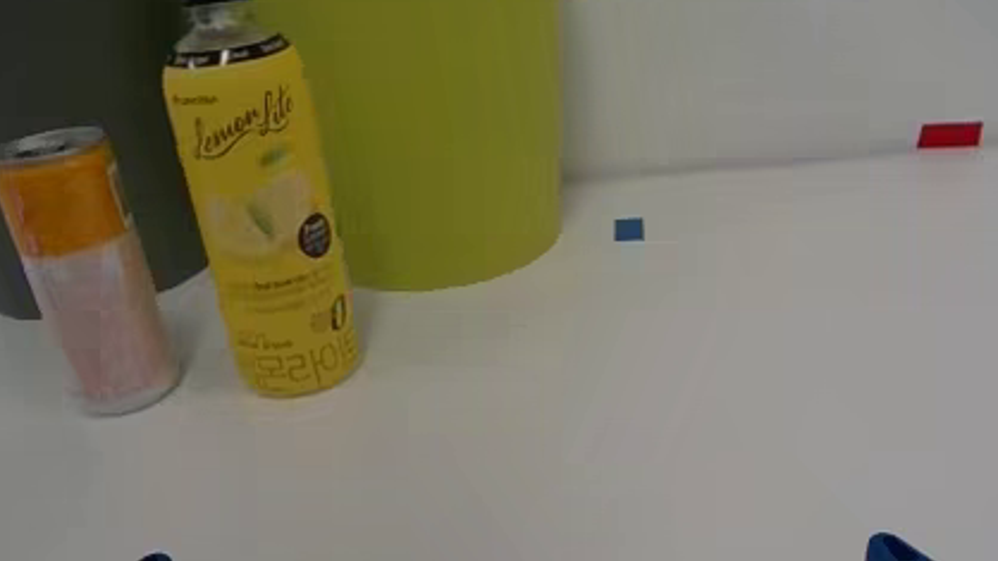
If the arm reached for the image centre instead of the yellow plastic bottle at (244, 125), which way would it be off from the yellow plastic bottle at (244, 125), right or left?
Right.

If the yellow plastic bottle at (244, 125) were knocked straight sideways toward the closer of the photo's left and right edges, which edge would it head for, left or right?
Left.

